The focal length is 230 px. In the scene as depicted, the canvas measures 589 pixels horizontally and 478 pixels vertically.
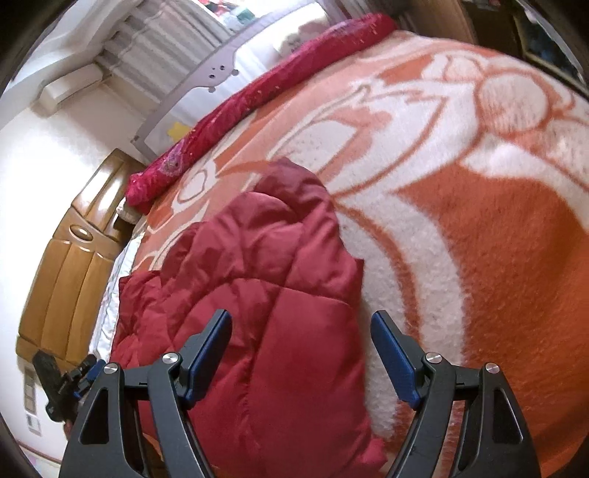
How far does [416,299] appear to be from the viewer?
166 mm

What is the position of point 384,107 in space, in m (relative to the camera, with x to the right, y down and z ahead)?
(0.160, -0.270, 0.338)

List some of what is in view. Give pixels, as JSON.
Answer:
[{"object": "wooden headboard", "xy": [66, 279]}]

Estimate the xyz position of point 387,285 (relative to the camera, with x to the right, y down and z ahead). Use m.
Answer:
(0.079, 0.030, 0.190)

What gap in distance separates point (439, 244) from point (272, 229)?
5.83 inches

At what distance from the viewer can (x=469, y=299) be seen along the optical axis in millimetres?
135

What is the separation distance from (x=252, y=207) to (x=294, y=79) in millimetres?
842

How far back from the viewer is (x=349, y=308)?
135mm

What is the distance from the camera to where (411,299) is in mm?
169

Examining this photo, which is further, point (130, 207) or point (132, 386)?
point (130, 207)

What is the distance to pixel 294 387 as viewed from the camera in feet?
0.40

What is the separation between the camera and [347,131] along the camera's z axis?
36.5 cm

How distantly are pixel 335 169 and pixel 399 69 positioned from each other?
377 mm

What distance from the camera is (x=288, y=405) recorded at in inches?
4.62

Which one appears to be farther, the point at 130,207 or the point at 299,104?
the point at 130,207

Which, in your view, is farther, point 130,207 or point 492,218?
point 130,207

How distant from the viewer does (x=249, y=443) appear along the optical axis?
0.11 m

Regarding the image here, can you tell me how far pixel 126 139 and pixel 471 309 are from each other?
2.22 m
